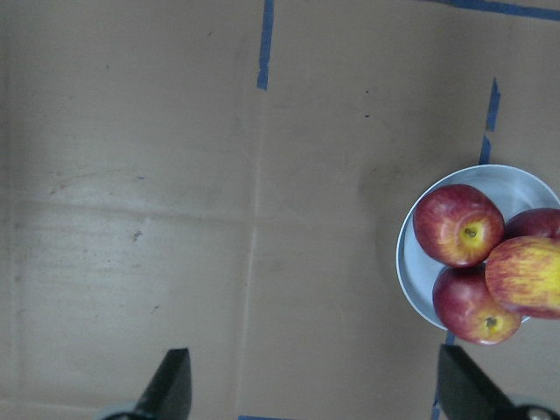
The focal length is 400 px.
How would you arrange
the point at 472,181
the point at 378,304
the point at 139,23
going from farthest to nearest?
the point at 378,304, the point at 472,181, the point at 139,23

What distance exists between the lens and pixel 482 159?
1.392 ft

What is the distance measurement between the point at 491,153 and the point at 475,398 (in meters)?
0.364

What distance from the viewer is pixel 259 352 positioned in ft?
1.492

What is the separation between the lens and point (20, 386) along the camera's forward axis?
17.84 inches

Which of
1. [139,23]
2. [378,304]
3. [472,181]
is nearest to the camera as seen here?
[139,23]

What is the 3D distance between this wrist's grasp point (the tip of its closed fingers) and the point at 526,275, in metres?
0.247

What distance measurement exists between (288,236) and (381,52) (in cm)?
21.0

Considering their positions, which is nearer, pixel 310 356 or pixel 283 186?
pixel 283 186

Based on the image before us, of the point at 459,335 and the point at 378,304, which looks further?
the point at 378,304

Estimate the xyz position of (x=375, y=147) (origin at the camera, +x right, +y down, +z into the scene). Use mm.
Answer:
(94, -62, 419)

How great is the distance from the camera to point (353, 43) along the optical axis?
0.401m

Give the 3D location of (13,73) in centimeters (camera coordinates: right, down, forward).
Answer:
(-26.7, -13.2, 39.5)

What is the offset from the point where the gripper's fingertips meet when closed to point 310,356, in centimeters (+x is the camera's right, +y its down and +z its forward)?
(1.7, 10.9, 29.8)

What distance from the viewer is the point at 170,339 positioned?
0.449 m

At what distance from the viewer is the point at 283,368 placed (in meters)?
0.459

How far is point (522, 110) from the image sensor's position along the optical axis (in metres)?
0.416

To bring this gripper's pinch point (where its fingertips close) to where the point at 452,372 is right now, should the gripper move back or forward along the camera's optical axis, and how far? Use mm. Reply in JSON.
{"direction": "back", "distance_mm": 27}

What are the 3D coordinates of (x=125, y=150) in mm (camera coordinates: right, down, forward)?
(-163, -57, 412)

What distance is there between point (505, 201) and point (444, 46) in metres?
0.173

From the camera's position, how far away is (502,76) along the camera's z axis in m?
0.410

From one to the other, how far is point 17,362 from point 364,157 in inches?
17.46

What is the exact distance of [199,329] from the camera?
44.8cm

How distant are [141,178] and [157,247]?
0.074m

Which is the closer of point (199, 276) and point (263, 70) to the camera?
point (263, 70)

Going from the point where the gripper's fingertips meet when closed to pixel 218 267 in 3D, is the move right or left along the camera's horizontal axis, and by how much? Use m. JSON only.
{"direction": "left", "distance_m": 0.083}

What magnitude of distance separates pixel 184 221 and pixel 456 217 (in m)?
0.268
